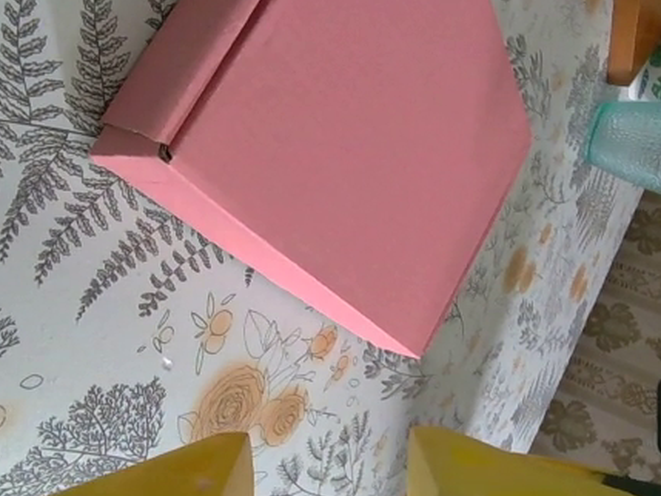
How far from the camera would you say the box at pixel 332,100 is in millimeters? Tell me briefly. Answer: Approximately 179 mm.
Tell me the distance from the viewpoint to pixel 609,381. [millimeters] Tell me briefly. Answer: Close to 765 mm.
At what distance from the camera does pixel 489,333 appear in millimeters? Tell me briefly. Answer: Roughly 469 mm from the viewpoint.
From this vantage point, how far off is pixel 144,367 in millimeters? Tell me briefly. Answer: About 198 mm.
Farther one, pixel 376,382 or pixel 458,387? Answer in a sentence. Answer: Pixel 458,387 is the more distant one.
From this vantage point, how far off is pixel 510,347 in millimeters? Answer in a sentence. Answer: It's roughly 527 mm from the lens.
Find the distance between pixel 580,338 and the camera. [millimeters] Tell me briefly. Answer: Maybe 799 mm.
